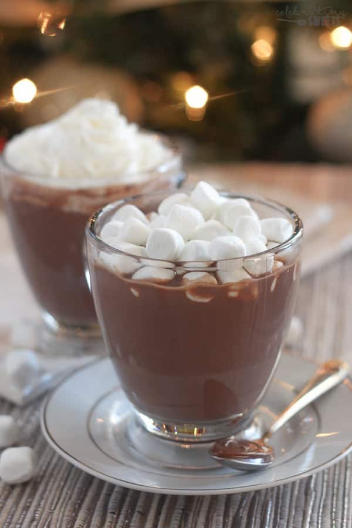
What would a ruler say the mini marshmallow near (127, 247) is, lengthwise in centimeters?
roughly 1.7 cm

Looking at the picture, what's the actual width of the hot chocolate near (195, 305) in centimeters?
roughly 8.0 cm

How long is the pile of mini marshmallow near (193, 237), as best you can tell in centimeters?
roughly 7.6 cm

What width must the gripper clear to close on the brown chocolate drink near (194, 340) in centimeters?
roughly 7.2 cm

